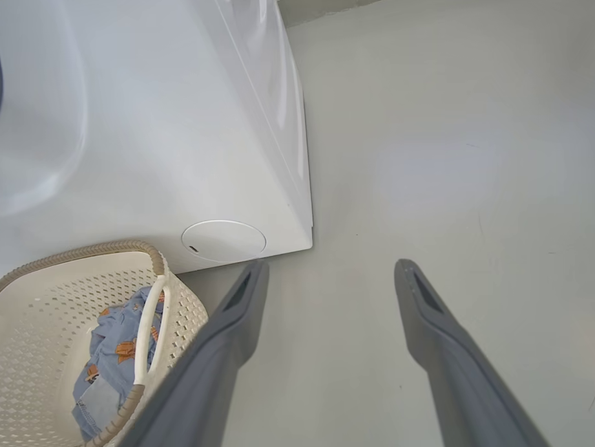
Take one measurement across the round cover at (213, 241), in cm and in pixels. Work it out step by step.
Real span ~ 10.8 cm
Endpoints: (183, 246), (264, 235)
Span in pixels = sqrt((264 - 183)**2 + (246 - 235)**2) = 82 px
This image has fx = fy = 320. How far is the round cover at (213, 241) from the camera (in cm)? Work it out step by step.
Distance from the camera = focal length * real span / span in pixels = 320 * 10.8 / 82 = 42.1 cm
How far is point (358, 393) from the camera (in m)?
0.345
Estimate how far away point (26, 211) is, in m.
0.330
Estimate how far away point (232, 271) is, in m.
0.475
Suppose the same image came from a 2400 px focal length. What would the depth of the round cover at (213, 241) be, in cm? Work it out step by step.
Distance from the camera = focal length * real span / span in pixels = 2400 * 10.8 / 82 = 316.1 cm
